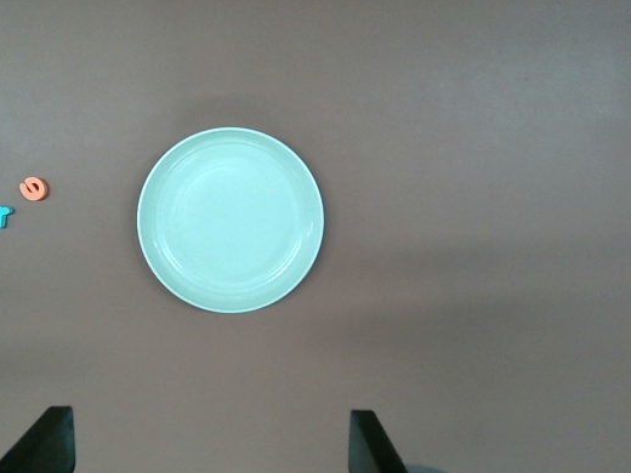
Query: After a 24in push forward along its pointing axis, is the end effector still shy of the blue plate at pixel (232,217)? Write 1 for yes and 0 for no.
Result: 0
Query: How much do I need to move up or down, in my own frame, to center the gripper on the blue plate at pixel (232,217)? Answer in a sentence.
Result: The vertical component of the blue plate at pixel (232,217)'s offset from the gripper axis, in the wrist image, is 2.1in up.
